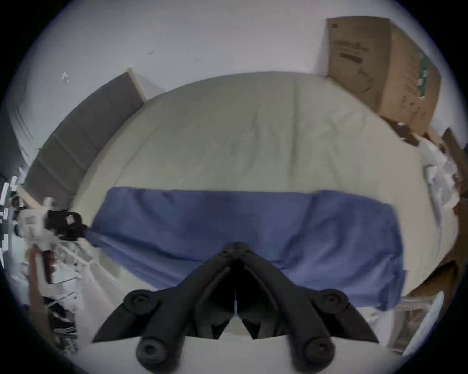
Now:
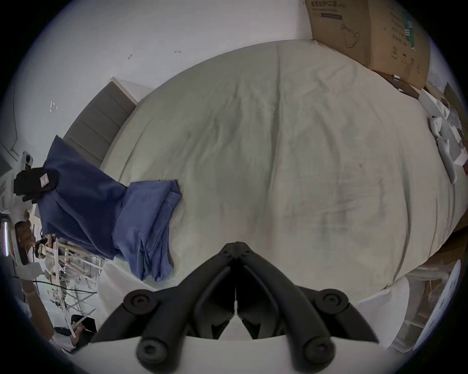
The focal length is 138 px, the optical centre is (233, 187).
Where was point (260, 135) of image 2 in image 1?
[276, 169]
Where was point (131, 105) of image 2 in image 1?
[139, 101]
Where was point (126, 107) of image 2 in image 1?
[134, 102]
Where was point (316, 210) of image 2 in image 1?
[320, 245]
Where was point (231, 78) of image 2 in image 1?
[249, 102]
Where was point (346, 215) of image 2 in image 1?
[343, 251]
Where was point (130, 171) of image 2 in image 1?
[131, 173]
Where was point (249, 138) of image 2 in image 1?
[266, 170]
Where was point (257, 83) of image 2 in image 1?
[275, 114]
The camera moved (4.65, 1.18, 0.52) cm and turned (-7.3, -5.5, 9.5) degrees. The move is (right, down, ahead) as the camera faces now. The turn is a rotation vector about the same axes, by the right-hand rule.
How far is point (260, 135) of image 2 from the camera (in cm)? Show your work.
Same point in image 1: (276, 169)
Lens distortion: small
Without the rotation = (276, 169) rotated by (7.3, 5.5, -9.5) degrees = (287, 141)
Parallax in x = 287 - 260 = 27 px
Pixels from centre = 287 - 233 = 54 px
Depth = (focal length * move right - pixels from centre * move ahead) / parallax = (138 * 4.65 - 54 * 0.52) / 27 = (641.7 - 28.08) / 27 = 613.62 / 27 = 22.7 cm
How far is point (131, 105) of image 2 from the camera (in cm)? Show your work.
Same point in image 1: (139, 101)
Lens distortion: too large to triangulate
Depth by eye: about 83.6 cm
